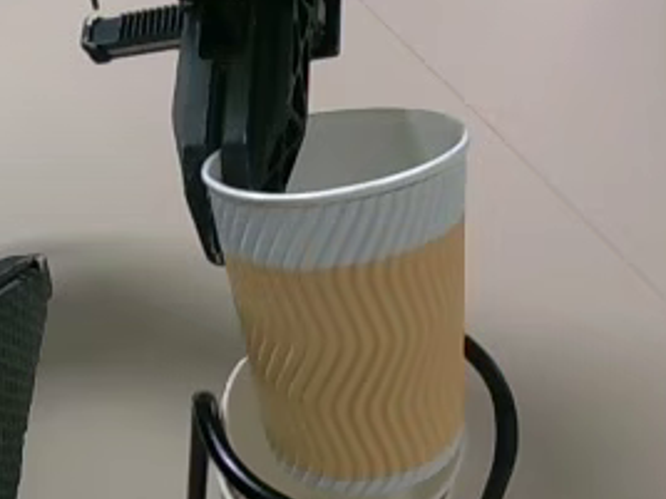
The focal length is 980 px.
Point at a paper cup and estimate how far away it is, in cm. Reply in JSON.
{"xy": [346, 264], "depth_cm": 22.1}
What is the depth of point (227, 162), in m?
0.25
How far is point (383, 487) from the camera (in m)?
0.25
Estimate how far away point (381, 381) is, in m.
0.24
